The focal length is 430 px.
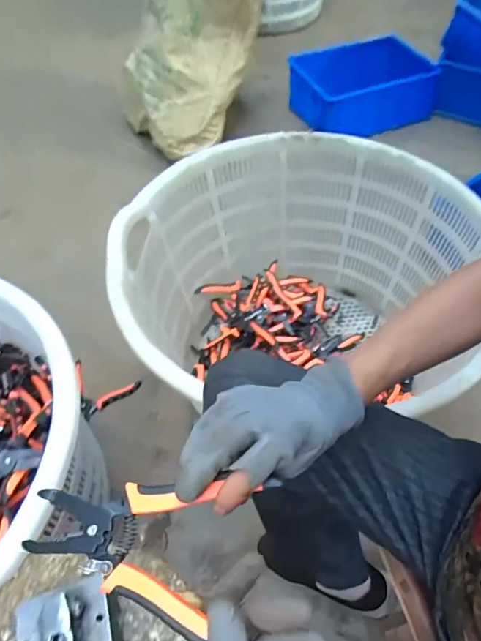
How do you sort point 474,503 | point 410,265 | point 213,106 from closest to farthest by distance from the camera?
point 474,503 < point 410,265 < point 213,106

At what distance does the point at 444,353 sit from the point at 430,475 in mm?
142

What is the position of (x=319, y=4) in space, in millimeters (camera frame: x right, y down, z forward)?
(319, -1090, 1862)

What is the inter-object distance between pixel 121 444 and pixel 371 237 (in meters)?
0.696

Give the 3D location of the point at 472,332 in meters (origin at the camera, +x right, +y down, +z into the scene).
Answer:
(0.204, 0.014, 0.358)

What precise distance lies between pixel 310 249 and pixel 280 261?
0.242 feet

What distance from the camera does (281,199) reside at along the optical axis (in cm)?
99.5

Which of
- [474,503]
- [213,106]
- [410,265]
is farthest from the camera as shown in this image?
[213,106]

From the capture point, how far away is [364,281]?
1040mm

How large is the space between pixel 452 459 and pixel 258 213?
710 millimetres

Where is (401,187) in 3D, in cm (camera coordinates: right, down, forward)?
(32.6, -24.2, 89.4)

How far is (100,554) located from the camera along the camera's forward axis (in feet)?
0.866

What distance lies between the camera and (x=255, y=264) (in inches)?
41.67

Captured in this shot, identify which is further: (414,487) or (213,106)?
(213,106)

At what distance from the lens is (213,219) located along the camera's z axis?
0.970 m

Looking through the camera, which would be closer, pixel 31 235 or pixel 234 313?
pixel 234 313

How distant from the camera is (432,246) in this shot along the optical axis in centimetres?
88.0

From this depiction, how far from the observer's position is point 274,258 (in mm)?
1070

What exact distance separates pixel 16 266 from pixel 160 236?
74.6 cm

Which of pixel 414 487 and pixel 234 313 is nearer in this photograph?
pixel 414 487

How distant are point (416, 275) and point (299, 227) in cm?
28.4

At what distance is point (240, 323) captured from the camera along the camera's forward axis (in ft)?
3.034

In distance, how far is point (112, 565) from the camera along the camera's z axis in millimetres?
257
